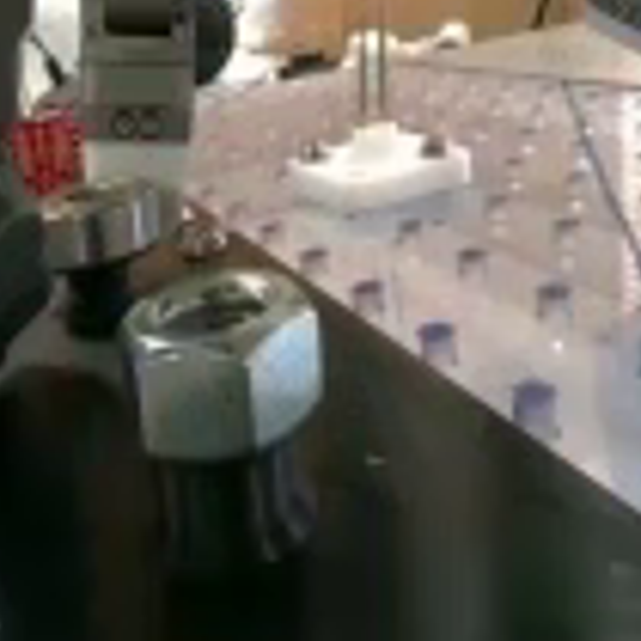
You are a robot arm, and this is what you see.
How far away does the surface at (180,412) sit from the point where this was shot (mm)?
Approximately 79 millimetres.
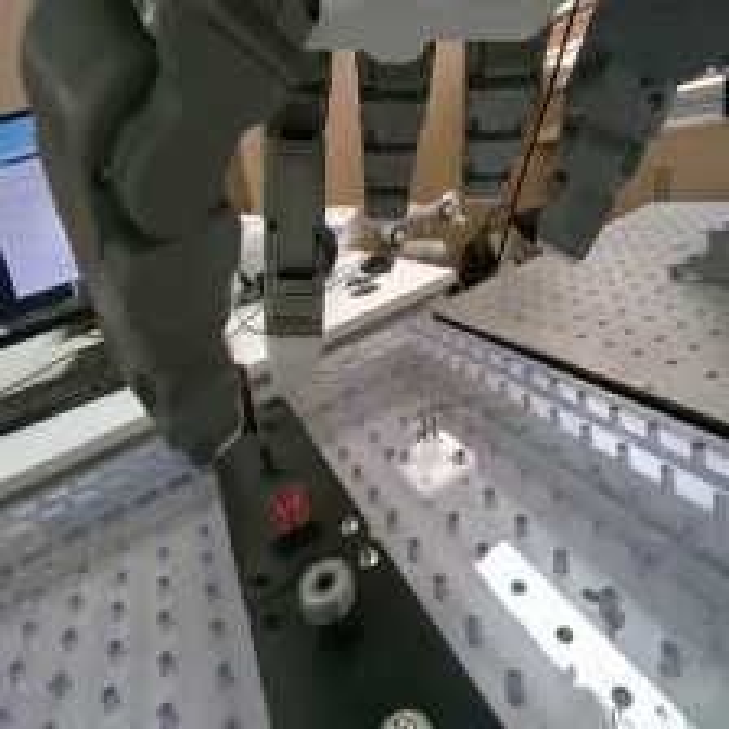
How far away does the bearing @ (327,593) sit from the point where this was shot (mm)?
Approximately 183 millimetres.
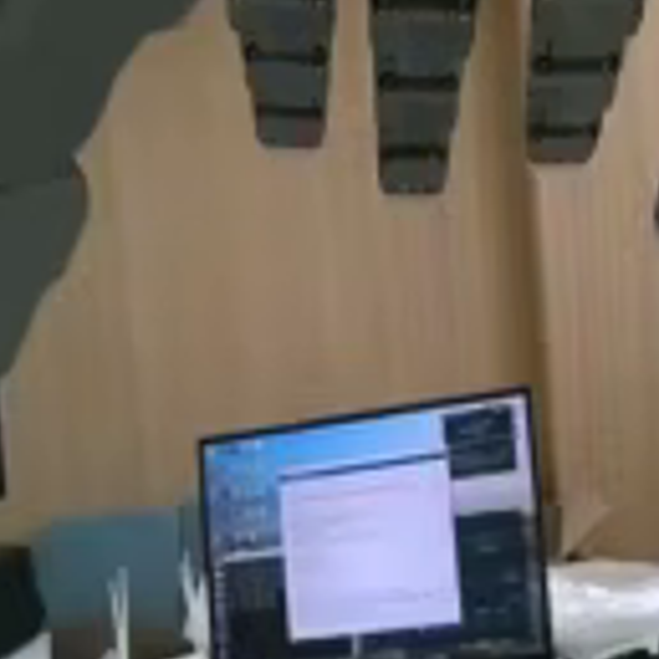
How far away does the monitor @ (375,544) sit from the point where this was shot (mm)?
Approximately 1065 millimetres.
